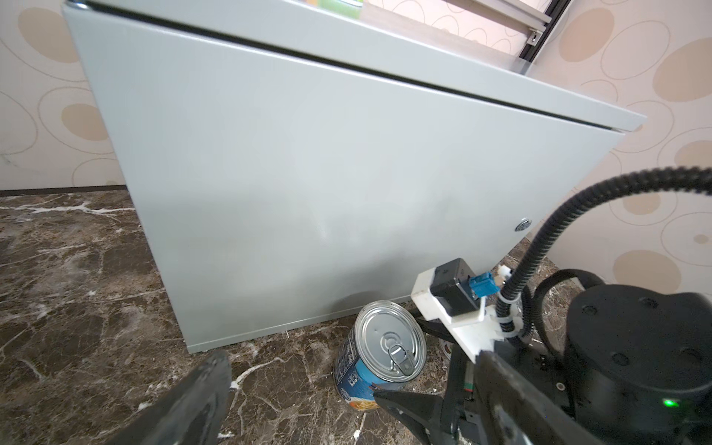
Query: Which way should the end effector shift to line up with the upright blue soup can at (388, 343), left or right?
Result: Right
